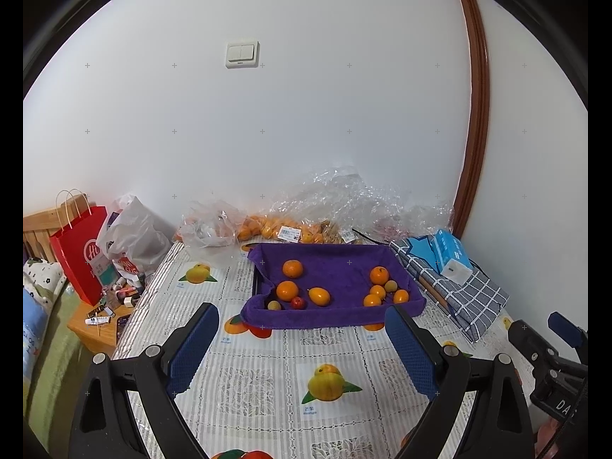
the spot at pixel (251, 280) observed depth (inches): 17.5
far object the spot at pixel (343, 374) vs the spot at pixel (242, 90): spot at pixel (242, 90)
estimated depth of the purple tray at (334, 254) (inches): 20.7
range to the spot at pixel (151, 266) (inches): 20.9
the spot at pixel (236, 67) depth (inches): 16.6
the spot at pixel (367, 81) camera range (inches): 18.5
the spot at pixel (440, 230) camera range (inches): 21.2
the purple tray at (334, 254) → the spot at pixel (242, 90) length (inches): 20.0
